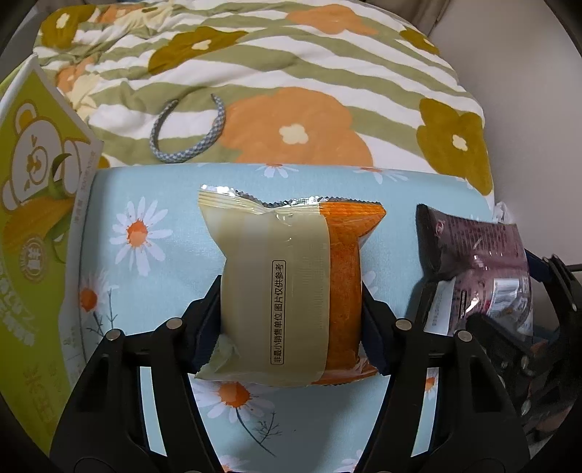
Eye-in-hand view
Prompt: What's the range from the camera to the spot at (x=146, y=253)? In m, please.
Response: About 0.129 m

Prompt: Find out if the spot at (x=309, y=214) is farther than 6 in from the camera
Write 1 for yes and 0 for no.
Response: 0

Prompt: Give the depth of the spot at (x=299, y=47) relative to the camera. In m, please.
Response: About 0.417 m

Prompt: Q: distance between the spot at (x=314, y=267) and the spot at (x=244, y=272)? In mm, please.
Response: About 28 mm

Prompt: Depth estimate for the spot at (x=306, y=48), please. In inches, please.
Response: About 16.6 in

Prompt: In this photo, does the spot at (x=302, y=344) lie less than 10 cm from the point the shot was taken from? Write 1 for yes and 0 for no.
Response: 1

